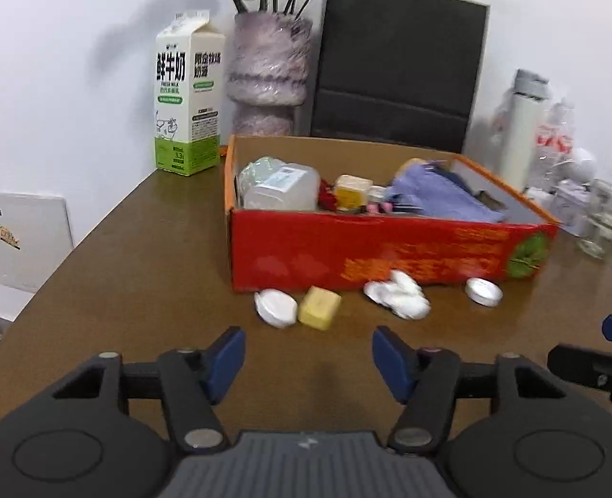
the white round cap at (483, 292)/the white lid at (276, 306) closer to camera: The white lid
the black paper bag at (403, 77)/the red cardboard box at (386, 254) closer to camera: The red cardboard box
the yellow block at (320, 308)/pixel (278, 25) closer to camera: The yellow block at (320, 308)
pixel (290, 429)/pixel (221, 18) closer to camera: Pixel (290, 429)
the milk carton at (189, 97)/the crumpled white tissue at (397, 295) closer to camera: The crumpled white tissue
pixel (297, 246)/pixel (84, 3) closer to camera: Pixel (297, 246)
